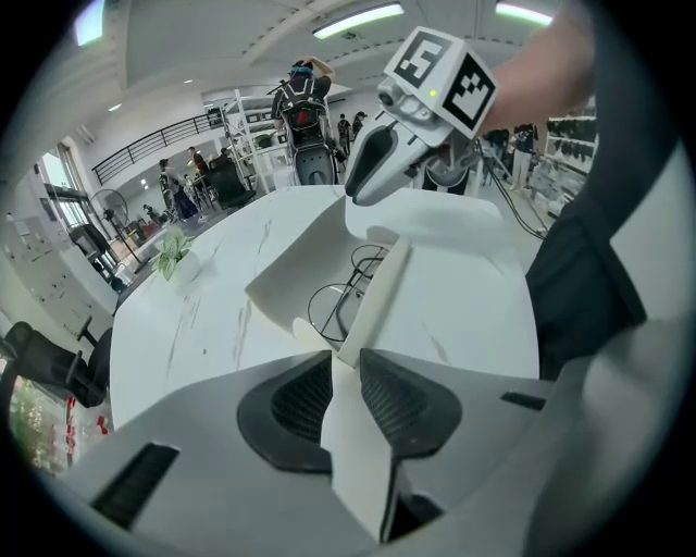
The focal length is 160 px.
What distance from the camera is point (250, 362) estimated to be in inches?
4.93

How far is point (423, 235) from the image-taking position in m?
0.224

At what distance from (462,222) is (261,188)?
312.4cm

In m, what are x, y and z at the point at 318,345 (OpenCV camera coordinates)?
(-0.022, 0.058, 0.125)

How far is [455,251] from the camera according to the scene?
0.190m

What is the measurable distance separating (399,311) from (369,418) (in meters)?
0.091

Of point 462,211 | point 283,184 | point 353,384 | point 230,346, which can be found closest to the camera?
point 353,384

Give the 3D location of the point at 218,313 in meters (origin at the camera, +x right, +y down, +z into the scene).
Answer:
(-0.157, 0.050, 0.170)

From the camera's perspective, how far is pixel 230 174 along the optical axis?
6.811 ft

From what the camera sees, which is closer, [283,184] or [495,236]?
[495,236]

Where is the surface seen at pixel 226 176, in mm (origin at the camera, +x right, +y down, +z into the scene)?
(-1887, -1549, 2045)

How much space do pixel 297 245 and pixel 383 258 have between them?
9.8cm

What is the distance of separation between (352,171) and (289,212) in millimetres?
231

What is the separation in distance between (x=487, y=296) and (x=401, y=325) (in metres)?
0.100

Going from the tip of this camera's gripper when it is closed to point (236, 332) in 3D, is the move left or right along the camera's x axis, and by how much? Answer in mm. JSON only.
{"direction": "left", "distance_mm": 123}

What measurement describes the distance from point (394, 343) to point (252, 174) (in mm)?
3214

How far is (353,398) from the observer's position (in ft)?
0.325

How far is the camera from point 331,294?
0.161 m

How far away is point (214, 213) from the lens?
2488 millimetres

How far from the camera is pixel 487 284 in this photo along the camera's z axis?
0.146 m

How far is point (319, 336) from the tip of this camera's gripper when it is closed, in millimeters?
32

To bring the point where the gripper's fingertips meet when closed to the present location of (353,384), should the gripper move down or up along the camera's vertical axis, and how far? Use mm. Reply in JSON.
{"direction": "down", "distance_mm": 28}

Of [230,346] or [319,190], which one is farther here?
[319,190]

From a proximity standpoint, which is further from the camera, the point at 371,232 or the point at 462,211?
the point at 462,211

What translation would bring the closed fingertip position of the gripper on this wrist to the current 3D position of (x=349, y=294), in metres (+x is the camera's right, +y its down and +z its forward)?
(-0.004, -0.034, 0.047)

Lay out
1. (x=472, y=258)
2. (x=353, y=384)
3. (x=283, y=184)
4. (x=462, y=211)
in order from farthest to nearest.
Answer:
(x=283, y=184)
(x=462, y=211)
(x=472, y=258)
(x=353, y=384)

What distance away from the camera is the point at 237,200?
2059 mm
